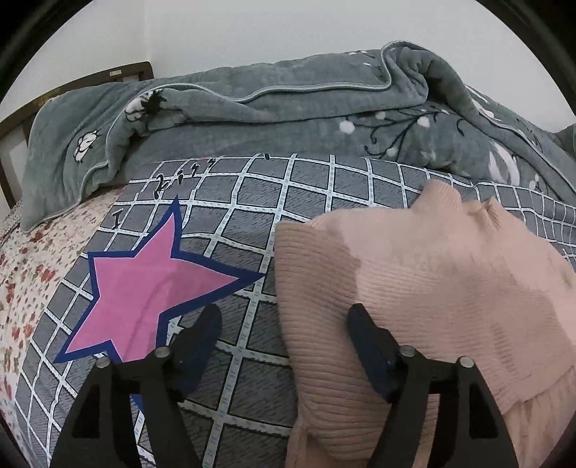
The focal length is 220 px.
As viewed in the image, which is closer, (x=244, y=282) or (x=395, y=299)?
(x=395, y=299)

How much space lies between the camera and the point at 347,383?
0.273 feet

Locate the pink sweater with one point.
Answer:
[425,288]

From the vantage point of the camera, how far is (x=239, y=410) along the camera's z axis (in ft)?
0.284

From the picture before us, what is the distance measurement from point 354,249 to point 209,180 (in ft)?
0.511

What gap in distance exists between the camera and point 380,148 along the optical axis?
247 millimetres

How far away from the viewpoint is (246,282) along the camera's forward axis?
145 mm

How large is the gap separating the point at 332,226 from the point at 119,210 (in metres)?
0.239

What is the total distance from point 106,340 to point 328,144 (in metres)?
0.300

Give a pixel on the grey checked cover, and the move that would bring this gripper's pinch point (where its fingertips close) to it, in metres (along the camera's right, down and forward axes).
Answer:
(324, 187), offset (0.039, -0.095, 0.074)

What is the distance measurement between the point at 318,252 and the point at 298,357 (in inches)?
2.37

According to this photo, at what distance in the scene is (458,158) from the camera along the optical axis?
0.710ft

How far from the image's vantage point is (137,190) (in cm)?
22.1

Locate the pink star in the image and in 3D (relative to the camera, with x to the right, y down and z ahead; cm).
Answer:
(151, 284), at (-9.7, 2.5, 14.0)

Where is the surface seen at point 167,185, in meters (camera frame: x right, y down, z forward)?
(-0.131, -0.072, 0.214)

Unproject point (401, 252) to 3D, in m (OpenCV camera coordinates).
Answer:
(0.085, 0.002, 0.145)

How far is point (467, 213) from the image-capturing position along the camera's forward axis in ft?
0.578

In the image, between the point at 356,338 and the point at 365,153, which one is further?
the point at 365,153

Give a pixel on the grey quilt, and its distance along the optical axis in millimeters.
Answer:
(252,119), 247 millimeters

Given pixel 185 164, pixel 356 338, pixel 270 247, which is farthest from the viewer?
pixel 185 164

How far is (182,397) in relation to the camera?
60mm
